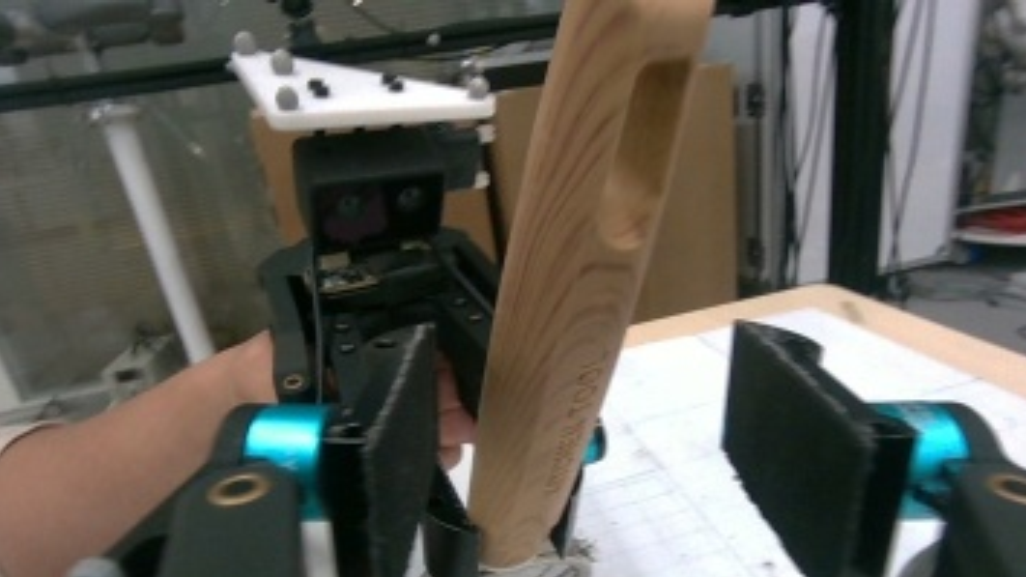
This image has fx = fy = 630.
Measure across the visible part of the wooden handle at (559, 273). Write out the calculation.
True size ≈ 1.8 cm
Edge pixels: (507, 261), (636, 293)
Apparent size = √((636 - 507)² + (293 - 261)²) = 133 px
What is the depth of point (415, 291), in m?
0.204
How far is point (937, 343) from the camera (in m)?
0.566
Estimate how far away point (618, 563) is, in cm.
34.8
